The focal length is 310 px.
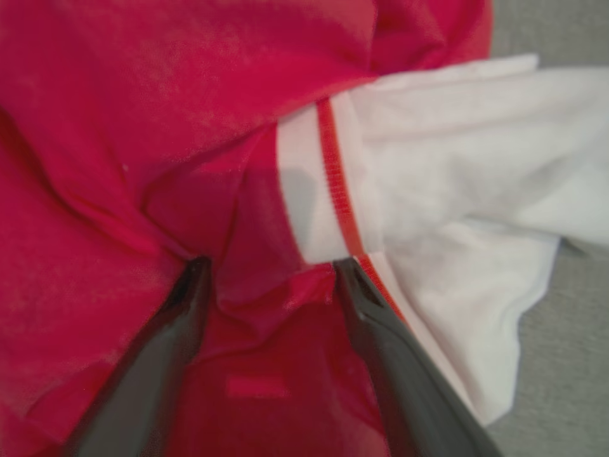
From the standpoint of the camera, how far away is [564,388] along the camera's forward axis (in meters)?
0.114

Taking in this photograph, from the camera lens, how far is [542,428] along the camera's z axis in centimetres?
11.3

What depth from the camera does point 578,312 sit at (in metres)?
0.115

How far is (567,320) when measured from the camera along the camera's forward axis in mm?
115

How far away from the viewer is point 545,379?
114mm

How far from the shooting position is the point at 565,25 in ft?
0.399

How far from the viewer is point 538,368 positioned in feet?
0.369
